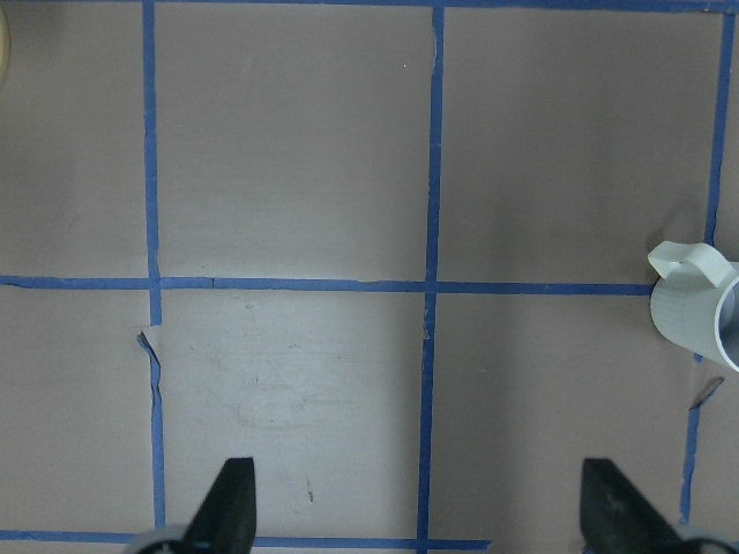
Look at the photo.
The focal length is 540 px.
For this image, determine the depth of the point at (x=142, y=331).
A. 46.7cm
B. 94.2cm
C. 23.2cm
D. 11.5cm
A
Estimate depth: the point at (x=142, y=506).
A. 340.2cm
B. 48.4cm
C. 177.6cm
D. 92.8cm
B
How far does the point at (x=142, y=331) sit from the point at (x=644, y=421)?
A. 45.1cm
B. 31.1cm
A
